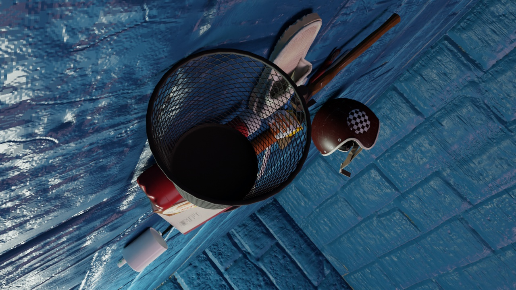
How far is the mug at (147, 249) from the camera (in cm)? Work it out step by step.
Edges: (121, 262), (157, 231)
Actual size across the line of sight ~ 12.7 cm
Size in the image = sqrt((157 - 121)**2 + (262 - 231)**2) = 48 px
Focal length ~ 370 px
Depth = focal length * actual size / size in the image = 370 * 12.7 / 48 = 97.9 cm
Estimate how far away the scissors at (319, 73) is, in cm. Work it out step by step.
Edges: (348, 50), (306, 101)
Actual size across the line of sight ~ 16.3 cm
Size in the image = sqrt((348 - 306)**2 + (101 - 50)**2) = 66 px
Depth = focal length * actual size / size in the image = 370 * 16.3 / 66 = 91.4 cm
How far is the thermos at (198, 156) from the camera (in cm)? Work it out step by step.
Edges: (137, 182), (256, 155)
Actual size across the line of sight ~ 21.3 cm
Size in the image = sqrt((256 - 137)**2 + (182 - 155)**2) = 122 px
Depth = focal length * actual size / size in the image = 370 * 21.3 / 122 = 64.6 cm
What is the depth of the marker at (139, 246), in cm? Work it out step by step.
Edges: (119, 267), (159, 232)
Actual size across the line of sight ~ 15.5 cm
Size in the image = sqrt((159 - 119)**2 + (267 - 232)**2) = 53 px
Depth = focal length * actual size / size in the image = 370 * 15.5 / 53 = 108.2 cm
